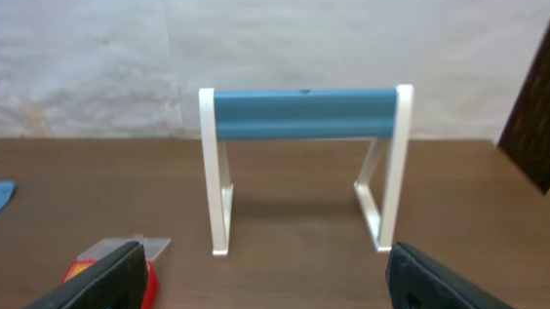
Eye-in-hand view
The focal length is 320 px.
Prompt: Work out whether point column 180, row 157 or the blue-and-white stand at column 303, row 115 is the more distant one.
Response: Farther: point column 180, row 157

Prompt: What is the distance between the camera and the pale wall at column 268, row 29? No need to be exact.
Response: The depth is 0.67 m.

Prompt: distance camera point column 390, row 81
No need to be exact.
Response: About 0.74 m.

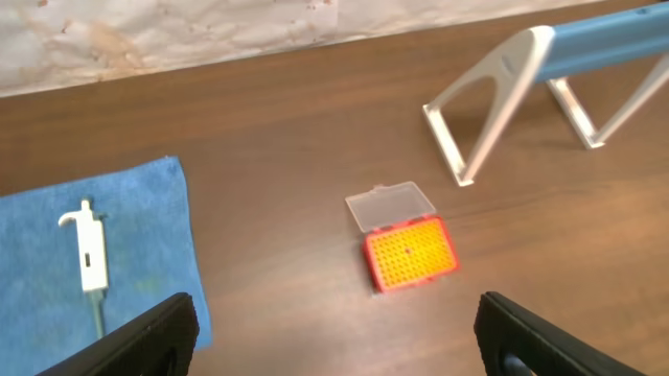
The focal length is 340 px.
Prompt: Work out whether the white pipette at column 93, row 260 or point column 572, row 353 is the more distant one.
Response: Farther: the white pipette at column 93, row 260

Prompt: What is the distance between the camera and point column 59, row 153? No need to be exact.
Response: The depth is 0.55 m.

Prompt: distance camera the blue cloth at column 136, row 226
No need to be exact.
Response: About 0.52 m.

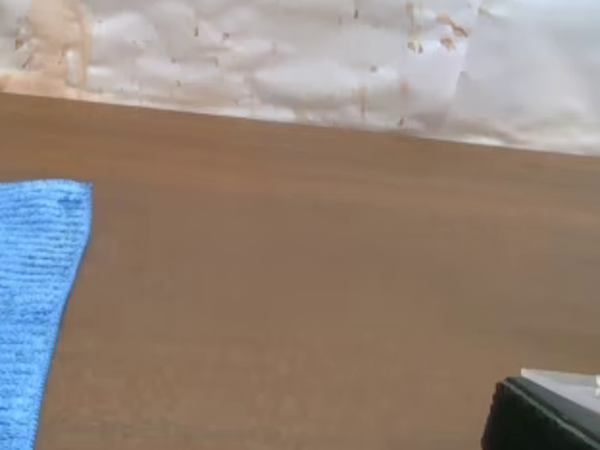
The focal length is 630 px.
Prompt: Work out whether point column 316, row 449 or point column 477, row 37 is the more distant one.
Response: Farther: point column 477, row 37

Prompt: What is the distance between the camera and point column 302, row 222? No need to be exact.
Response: The depth is 0.47 m.

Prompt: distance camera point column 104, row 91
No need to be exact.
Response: About 0.58 m.

